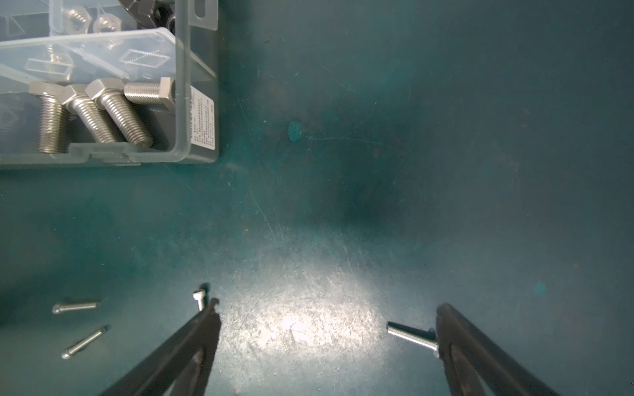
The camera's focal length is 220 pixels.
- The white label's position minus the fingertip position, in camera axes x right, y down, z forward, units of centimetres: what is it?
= (-8.4, -9.7, 6.1)
